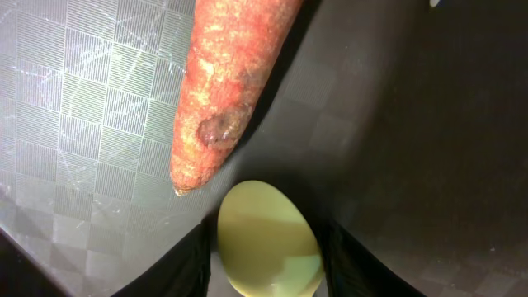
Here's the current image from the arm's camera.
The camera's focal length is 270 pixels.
Question: Using the camera on my hand, how far up or down is the carrot located at 241,29 from where I point? Measure in centimeters.
Answer: up 7.0

Question: How far is the carrot located at 241,29 from where the picture was taken? Measure in centimeters. Digits only.
Answer: 5.2

Question: Determine the left-right offset of the carrot located at 241,29 from the fingertips. Measure in centimeters.
Answer: left 0.4

